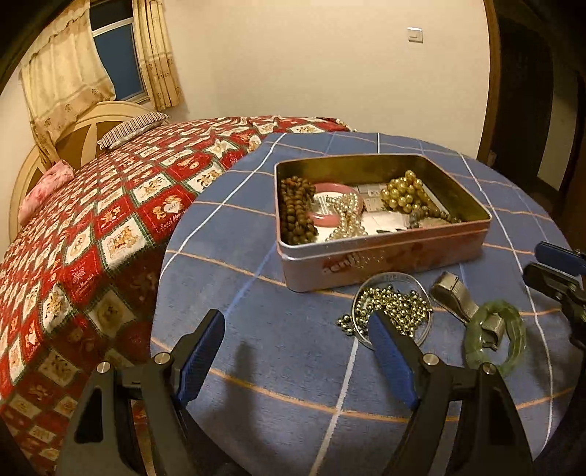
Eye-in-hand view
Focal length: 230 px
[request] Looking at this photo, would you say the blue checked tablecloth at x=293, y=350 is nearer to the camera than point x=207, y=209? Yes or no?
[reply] Yes
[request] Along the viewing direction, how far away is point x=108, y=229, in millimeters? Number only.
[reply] 289
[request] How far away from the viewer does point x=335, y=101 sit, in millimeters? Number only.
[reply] 1317
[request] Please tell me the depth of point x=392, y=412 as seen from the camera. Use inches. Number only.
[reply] 3.8
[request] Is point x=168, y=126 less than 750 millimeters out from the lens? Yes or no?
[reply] No
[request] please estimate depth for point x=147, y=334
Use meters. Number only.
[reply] 0.336
